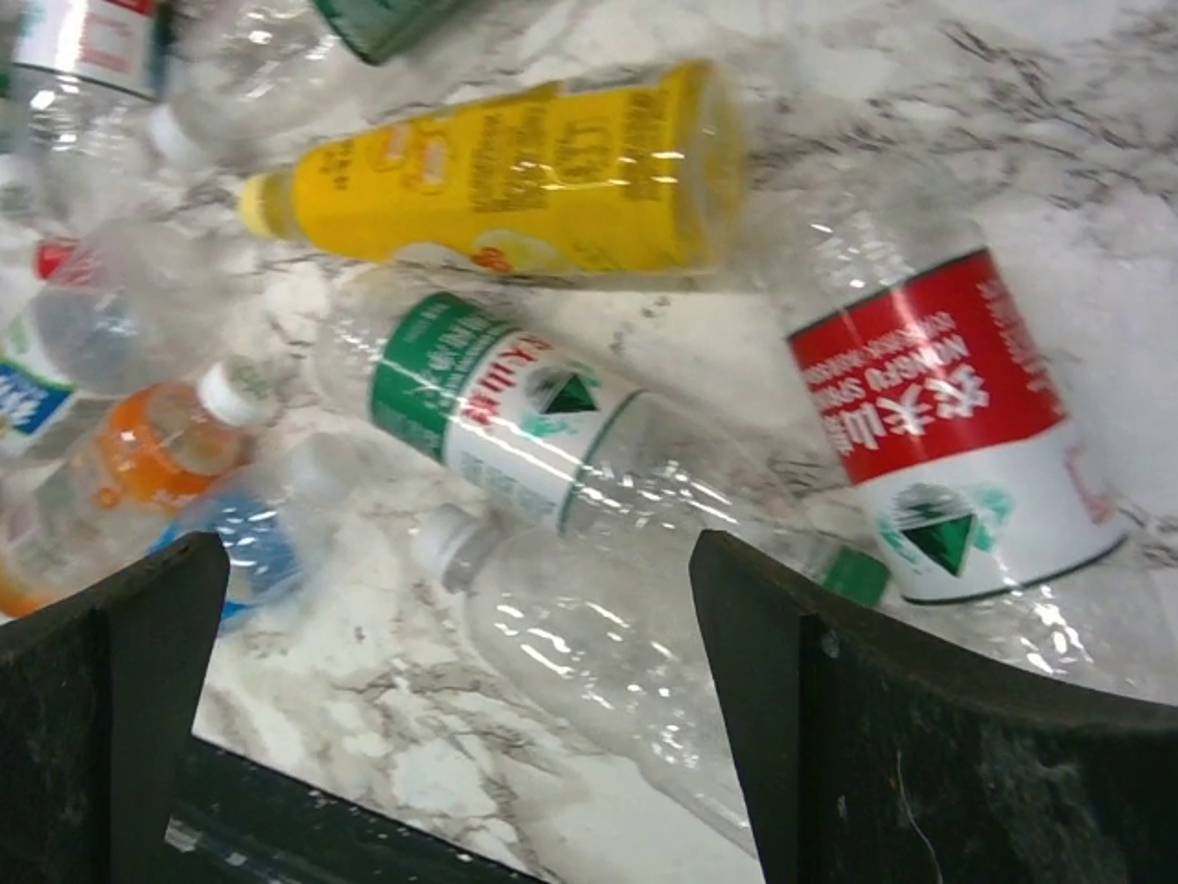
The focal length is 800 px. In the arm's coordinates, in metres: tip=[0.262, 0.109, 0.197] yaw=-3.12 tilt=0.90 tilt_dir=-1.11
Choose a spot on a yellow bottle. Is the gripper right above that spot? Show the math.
Yellow bottle: pixel (562, 179)
Going straight down, the gripper lands at: (685, 459)
Gap right in the picture: about -0.025 m
Gap up in the picture: about 0.094 m
Picture right, in the arm's axes = (cos(yaw), sin(yaw)) = (cos(-3.12), sin(-3.12)) = (-1.000, -0.022)
Picture up, in the arm's axes = (-sin(yaw), cos(yaw)) = (0.022, -1.000)
Move = gap right * picture right + gap up * picture up = -0.025 * (-1.000, -0.022) + 0.094 * (0.022, -1.000) = (0.027, -0.093) m
Goal = tip + move = (0.262, 0.109) + (0.027, -0.093) = (0.289, 0.016) m
Length of the move = sqrt(0.027^2 + (-0.093)^2) = 0.097 m
Lined up (within 0.02 m)? 0.097 >= 0.02, so no
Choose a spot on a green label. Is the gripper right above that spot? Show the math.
Green label: pixel (448, 332)
Going straight down, the gripper lands at: (685, 459)
Gap right in the picture: about -0.078 m
Gap up in the picture: about 0.049 m
Picture right, in the arm's axes = (cos(yaw), sin(yaw)) = (cos(-3.12), sin(-3.12)) = (-1.000, -0.022)
Picture up, in the arm's axes = (-sin(yaw), cos(yaw)) = (0.022, -1.000)
Move = gap right * picture right + gap up * picture up = -0.078 * (-1.000, -0.022) + 0.049 * (0.022, -1.000) = (0.079, -0.047) m
Goal = tip + move = (0.262, 0.109) + (0.079, -0.047) = (0.341, 0.062) m
Length of the move = sqrt(0.079^2 + (-0.047)^2) = 0.092 m
Lined up (within 0.02 m)? 0.092 >= 0.02, so no
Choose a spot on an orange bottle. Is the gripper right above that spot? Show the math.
Orange bottle: pixel (80, 529)
Going straight down, the gripper lands at: (685, 459)
Gap right in the picture: about -0.295 m
Gap up in the picture: about -0.044 m
Picture right, in the arm's axes = (cos(yaw), sin(yaw)) = (cos(-3.12), sin(-3.12)) = (-1.000, -0.022)
Picture up, in the arm's axes = (-sin(yaw), cos(yaw)) = (0.022, -1.000)
Move = gap right * picture right + gap up * picture up = -0.295 * (-1.000, -0.022) + (-0.044) * (0.022, -1.000) = (0.294, 0.050) m
Goal = tip + move = (0.262, 0.109) + (0.294, 0.050) = (0.556, 0.159) m
Length of the move = sqrt(0.294^2 + 0.050^2) = 0.298 m
Lined up (within 0.02 m)? 0.298 >= 0.02, so no
